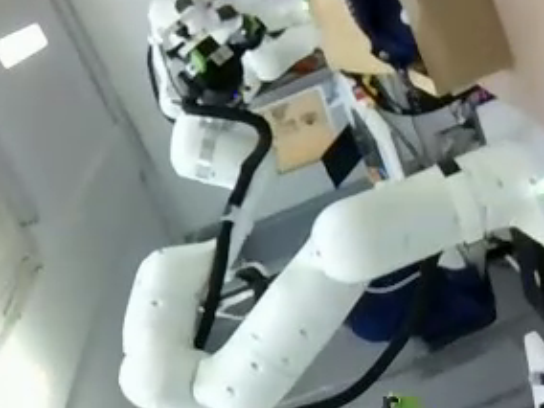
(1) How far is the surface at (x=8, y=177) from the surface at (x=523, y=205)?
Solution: approx. 317 cm
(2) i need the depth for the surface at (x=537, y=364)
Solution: approx. 111 cm
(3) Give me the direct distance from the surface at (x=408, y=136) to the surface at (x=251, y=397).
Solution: approx. 186 cm
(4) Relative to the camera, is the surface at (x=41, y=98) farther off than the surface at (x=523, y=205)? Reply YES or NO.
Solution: YES
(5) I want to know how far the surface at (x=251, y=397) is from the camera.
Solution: approx. 92 cm
